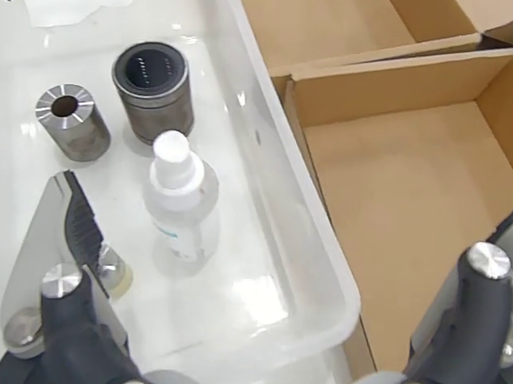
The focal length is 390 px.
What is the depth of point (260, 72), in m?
0.243
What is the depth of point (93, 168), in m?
0.300
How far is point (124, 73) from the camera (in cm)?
26.3
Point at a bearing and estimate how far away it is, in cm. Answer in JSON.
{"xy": [152, 91], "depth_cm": 25.8}
